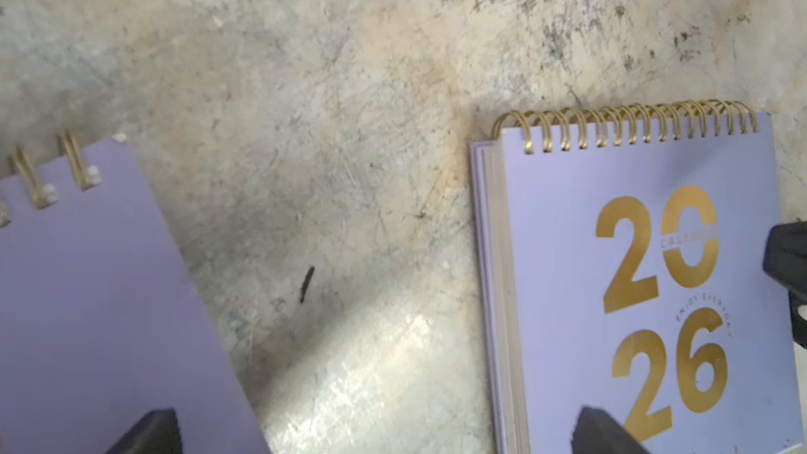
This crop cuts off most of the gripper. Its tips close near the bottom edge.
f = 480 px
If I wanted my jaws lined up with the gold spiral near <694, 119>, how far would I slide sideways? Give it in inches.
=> right by 4.9 inches
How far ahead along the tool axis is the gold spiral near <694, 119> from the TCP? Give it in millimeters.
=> about 114 millimeters
